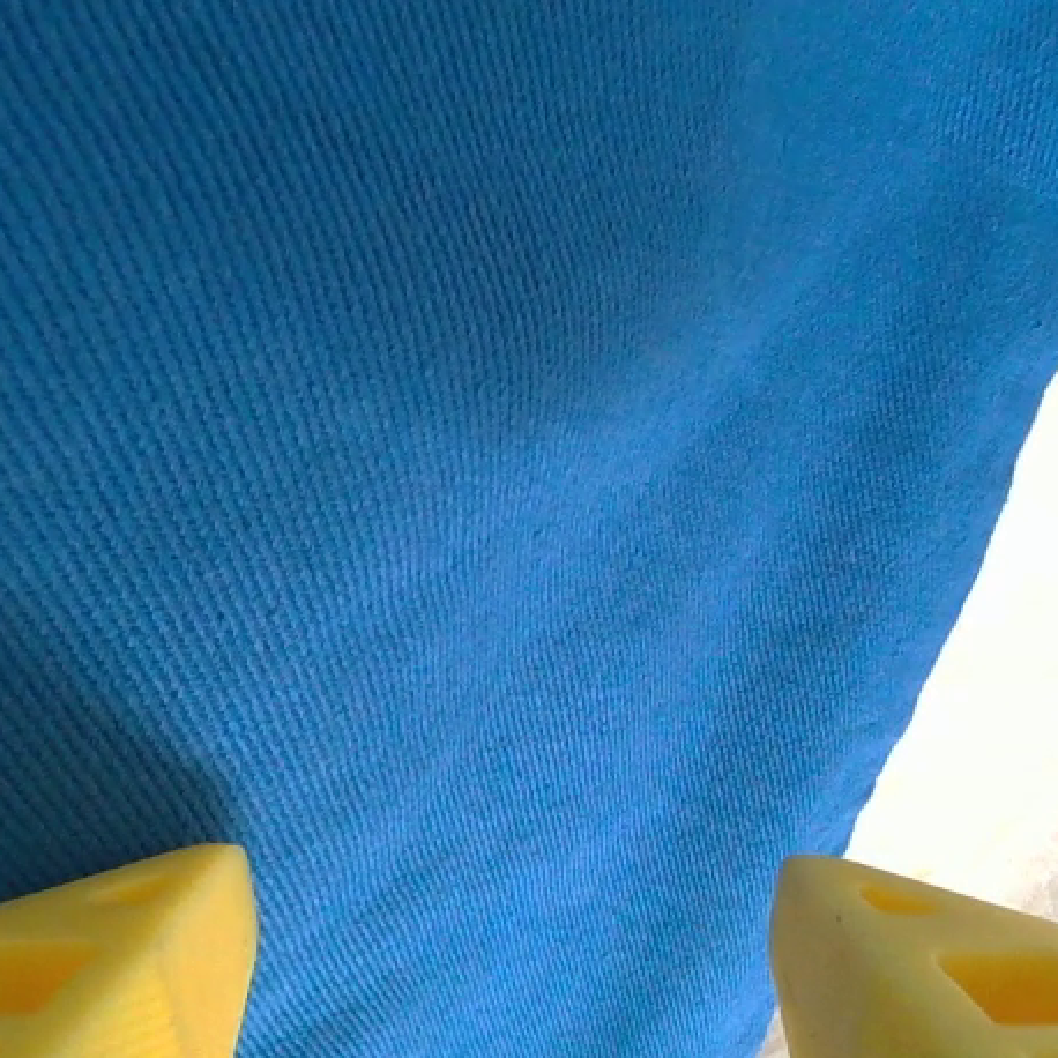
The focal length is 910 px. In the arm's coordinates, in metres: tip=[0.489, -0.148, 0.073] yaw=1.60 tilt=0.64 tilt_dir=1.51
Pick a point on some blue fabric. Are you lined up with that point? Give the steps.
Blue fabric: at (419, 449)
Where the gripper would land if it went straight down: (391, 757)
Gap right in the picture ≈ 0.006 m
Gap up in the picture ≈ 0.040 m
Picture right, in the arm's axes = (cos(yaw), sin(yaw)) = (cos(1.60), sin(1.60)) = (-0.029, 1.000)
Picture up, in the arm's axes = (-sin(yaw), cos(yaw)) = (-1.000, -0.029)
Move = gap right × picture right + gap up × picture up = 0.006 × (-0.029, 1.000) + 0.040 × (-1.000, -0.029) = (-0.040, 0.005) m
New position = tip + move = (0.489, -0.148) + (-0.040, 0.005) = (0.449, -0.143) m
Distance to move = √((-0.040)² + 0.005²) = 0.040 m
Lined up (within 0.02 m)? 0.040 ≥ 0.02, so no
